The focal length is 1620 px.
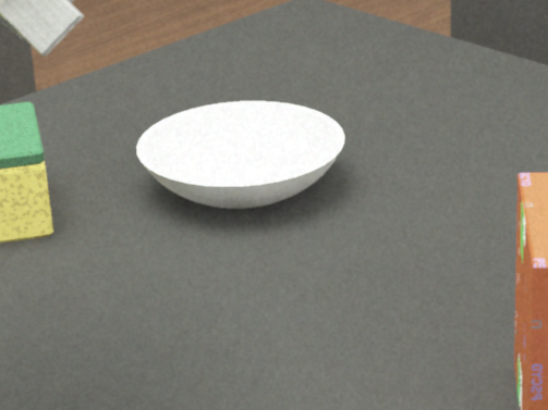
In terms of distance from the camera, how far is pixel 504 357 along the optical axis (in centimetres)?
58.6

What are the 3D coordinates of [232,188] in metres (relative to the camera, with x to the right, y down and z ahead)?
(-0.017, -0.007, 0.676)

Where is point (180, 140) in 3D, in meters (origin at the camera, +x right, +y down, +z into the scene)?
(-0.043, -0.029, 0.742)

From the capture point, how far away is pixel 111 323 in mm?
622

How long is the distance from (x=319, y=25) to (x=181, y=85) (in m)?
0.11

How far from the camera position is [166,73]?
2.809 feet

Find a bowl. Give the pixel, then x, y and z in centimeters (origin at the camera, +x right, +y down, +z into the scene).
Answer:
(241, 152), at (-1.5, -2.4, 74.7)

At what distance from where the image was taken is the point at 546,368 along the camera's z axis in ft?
1.65

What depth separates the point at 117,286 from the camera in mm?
648

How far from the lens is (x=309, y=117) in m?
0.74

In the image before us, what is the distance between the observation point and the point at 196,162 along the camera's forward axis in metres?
0.74

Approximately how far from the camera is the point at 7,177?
674mm
